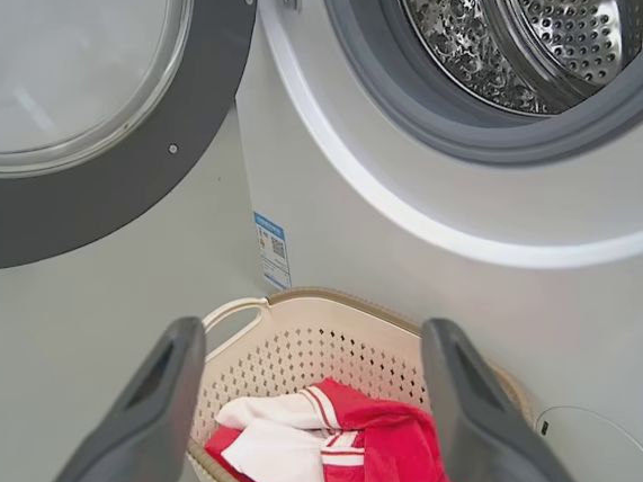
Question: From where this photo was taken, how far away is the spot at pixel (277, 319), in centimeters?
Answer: 57.3

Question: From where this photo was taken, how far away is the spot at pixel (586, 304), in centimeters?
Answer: 42.1

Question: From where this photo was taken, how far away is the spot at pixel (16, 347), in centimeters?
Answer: 74.3

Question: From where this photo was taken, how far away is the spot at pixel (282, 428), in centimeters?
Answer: 50.4

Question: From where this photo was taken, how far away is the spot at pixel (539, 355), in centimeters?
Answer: 46.8

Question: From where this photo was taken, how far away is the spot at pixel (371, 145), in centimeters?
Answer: 52.0

